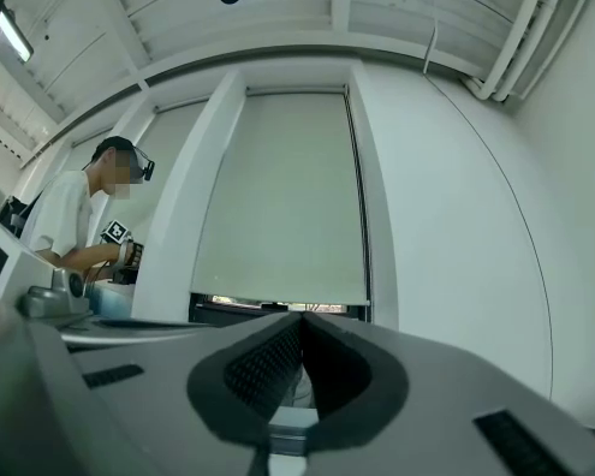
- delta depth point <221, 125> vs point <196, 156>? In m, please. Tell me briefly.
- About 0.159 metres.
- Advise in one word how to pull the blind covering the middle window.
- Gently
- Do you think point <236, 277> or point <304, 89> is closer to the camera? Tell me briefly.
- Going with point <236, 277>.
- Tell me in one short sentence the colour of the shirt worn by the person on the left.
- The person's shirt is white.
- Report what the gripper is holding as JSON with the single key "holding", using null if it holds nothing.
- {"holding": null}
